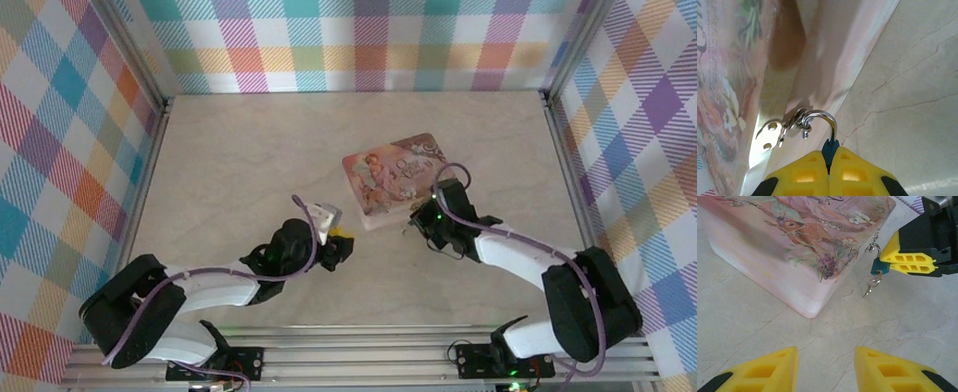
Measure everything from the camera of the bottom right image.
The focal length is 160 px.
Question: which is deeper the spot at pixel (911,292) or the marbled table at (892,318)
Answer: The spot at pixel (911,292)

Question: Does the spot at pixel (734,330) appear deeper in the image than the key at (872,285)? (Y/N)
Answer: N

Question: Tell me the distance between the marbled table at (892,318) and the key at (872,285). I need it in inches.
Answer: ~2.3 in

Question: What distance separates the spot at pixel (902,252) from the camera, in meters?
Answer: ~0.182 m

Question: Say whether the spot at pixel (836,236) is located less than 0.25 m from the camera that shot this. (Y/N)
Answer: Y

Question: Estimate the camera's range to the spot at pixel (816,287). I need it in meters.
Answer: ~0.143 m

